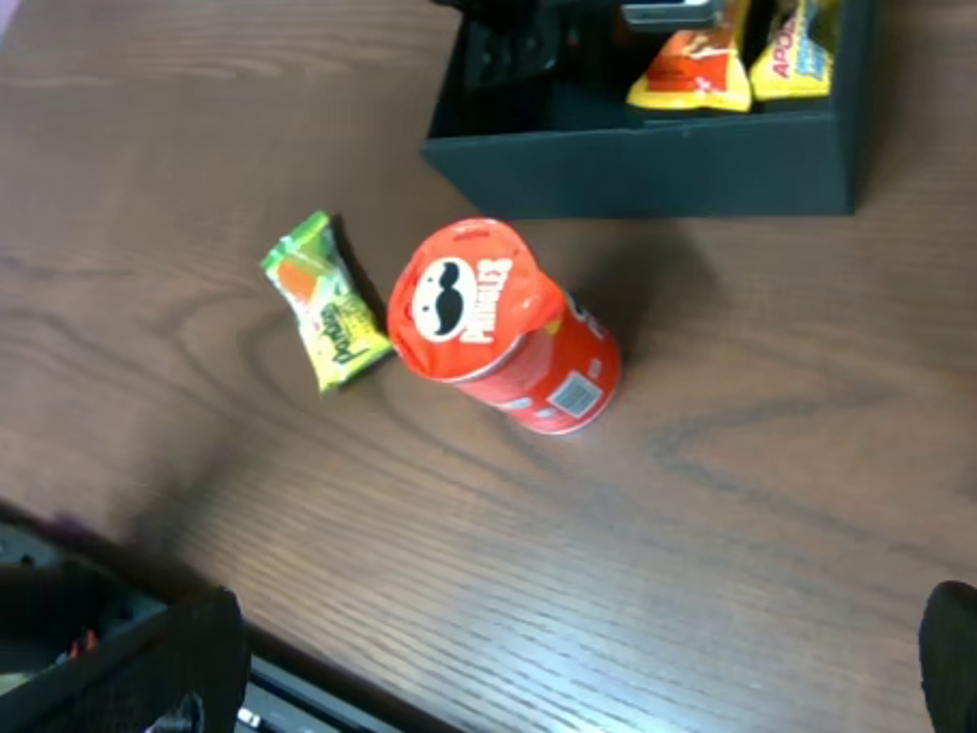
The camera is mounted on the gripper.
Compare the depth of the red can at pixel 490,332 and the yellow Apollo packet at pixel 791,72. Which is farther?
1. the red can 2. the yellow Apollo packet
2. the yellow Apollo packet
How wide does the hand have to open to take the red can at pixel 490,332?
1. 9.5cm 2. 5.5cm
2. 5.5cm
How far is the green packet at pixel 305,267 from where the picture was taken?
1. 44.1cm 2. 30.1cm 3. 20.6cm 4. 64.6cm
1. 44.1cm
